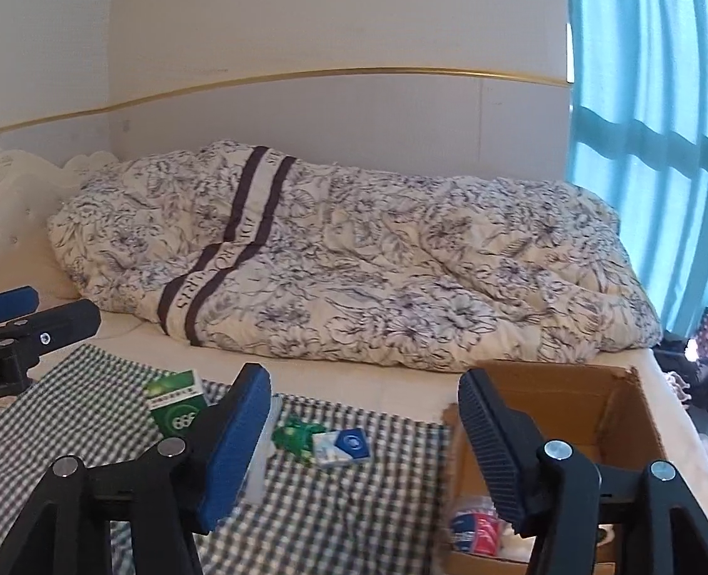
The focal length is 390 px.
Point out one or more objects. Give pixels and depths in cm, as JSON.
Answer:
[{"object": "green box", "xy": [176, 403], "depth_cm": 51.0}, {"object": "red-blue packet", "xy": [476, 531], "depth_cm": 32.4}]

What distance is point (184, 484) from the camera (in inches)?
2.54

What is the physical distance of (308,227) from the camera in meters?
1.071

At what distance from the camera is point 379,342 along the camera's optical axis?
26.82 inches

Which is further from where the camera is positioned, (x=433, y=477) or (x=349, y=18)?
(x=349, y=18)

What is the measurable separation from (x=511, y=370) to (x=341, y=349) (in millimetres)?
334

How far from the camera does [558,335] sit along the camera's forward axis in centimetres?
59.7

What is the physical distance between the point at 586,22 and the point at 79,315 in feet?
5.255

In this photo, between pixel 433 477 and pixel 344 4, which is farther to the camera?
pixel 344 4

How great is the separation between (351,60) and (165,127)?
2.917 feet

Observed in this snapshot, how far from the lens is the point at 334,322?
0.718 metres

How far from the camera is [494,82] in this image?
1124mm

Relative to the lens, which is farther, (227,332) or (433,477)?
(227,332)

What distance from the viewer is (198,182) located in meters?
1.030

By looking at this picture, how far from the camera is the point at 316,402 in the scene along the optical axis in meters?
0.612

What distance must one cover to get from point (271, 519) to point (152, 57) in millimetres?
1853

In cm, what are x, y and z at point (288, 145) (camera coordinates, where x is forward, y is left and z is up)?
(139.3, 25.5, 54.0)

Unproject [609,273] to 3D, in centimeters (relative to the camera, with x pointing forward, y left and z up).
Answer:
(67.2, -52.5, 2.4)
